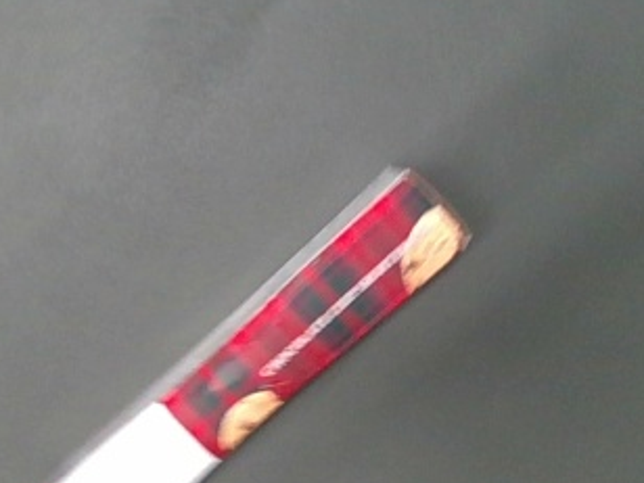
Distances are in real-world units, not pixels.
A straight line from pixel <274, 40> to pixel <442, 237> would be 13.7 cm long.
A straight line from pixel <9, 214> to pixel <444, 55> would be 23.5 cm long.
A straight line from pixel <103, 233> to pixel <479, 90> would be 20.3 cm long.
